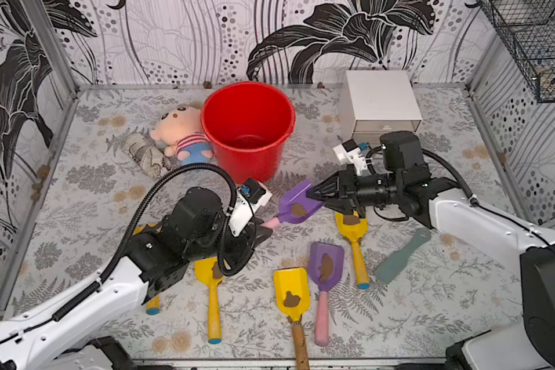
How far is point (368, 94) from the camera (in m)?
1.016
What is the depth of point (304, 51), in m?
1.188
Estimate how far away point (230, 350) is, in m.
0.795
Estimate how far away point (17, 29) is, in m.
0.994
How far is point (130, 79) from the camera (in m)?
1.253
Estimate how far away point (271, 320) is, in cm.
83.0
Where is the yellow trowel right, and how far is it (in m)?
(354, 233), 0.941 m
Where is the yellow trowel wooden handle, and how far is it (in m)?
(291, 286), 0.859 m
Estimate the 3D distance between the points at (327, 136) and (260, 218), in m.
0.407
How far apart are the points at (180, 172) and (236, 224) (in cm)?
15.0
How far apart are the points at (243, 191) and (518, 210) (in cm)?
72.5
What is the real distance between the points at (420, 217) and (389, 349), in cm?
30.1
